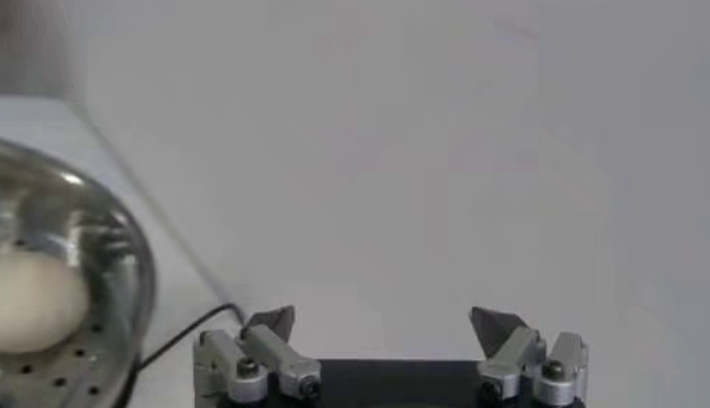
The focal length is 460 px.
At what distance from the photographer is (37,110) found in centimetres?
77.4

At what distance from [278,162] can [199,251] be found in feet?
0.698

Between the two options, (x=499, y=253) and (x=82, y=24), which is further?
(x=82, y=24)

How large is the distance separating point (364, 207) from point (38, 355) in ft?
0.934

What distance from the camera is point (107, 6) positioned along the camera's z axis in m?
0.732

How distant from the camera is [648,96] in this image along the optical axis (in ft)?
0.950

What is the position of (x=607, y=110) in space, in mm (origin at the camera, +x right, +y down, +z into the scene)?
(169, -63, 305)

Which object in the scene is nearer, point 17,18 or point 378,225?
point 378,225

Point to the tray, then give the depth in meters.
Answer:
(89, 249), 0.374 meters

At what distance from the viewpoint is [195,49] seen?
1.986ft

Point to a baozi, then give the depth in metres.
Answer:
[20, 297], 0.302 metres

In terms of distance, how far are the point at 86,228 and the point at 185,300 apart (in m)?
0.248

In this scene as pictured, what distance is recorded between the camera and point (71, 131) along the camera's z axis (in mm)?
768

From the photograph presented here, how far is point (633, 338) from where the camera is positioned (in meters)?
0.312

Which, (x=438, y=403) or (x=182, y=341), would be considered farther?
(x=182, y=341)

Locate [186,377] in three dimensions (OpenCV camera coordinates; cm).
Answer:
(-18.5, 19.1, 50.6)

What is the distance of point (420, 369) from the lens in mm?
158

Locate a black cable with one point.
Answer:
(188, 329)

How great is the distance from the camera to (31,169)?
36.1cm

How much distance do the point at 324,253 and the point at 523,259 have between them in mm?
215
